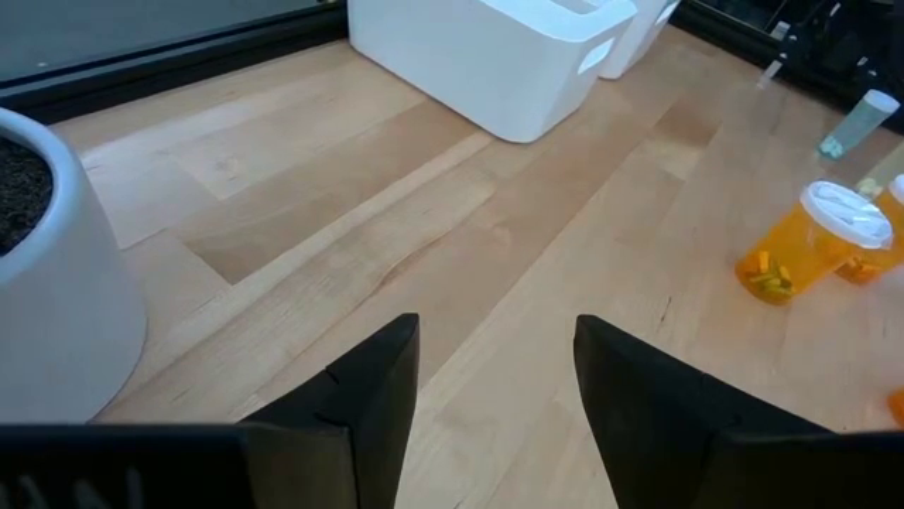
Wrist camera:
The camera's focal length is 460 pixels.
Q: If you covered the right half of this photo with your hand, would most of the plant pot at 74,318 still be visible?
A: yes
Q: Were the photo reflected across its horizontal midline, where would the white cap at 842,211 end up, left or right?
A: right
